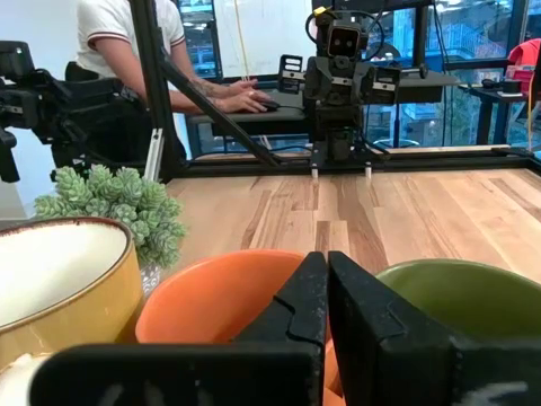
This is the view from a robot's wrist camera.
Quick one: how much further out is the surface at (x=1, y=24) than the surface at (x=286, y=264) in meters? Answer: 2.29 metres
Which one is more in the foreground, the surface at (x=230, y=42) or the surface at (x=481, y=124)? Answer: the surface at (x=481, y=124)
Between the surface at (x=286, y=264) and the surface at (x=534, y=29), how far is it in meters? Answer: 4.30 metres
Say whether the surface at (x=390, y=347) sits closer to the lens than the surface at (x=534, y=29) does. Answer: yes
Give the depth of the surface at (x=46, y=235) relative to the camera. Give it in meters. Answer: 0.19 metres
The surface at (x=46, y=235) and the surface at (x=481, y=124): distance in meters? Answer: 3.01 metres
